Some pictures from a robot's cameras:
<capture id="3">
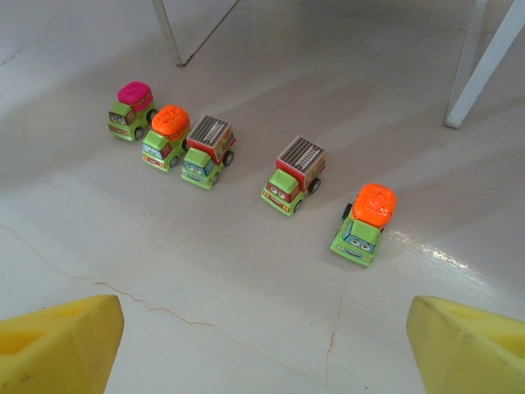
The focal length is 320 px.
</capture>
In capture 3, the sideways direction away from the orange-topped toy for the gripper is left.
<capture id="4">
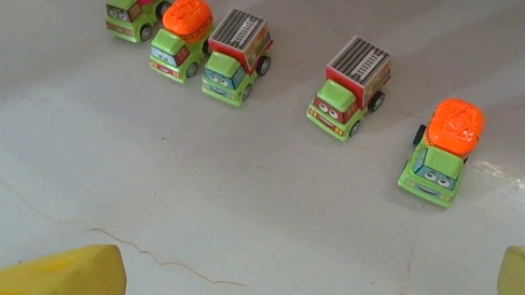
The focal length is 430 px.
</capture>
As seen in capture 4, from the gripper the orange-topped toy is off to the right.
